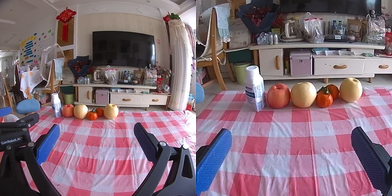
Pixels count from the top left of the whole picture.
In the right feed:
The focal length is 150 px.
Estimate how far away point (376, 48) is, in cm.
137.3
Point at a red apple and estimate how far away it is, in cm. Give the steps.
Location: (278, 95)
Edge pixels: (275, 83), (280, 108)
Apparent span = sqrt((280 - 275)**2 + (108 - 83)**2) = 25 px
Real span ~ 7.7 cm
Depth = focal length * real span / apparent span = 150 * 7.7 / 25 = 46.2 cm
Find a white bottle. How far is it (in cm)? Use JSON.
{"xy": [255, 88], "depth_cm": 41.5}
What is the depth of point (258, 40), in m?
1.35
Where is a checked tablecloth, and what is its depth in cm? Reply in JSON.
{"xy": [296, 145], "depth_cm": 32.4}
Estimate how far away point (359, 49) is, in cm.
143.0
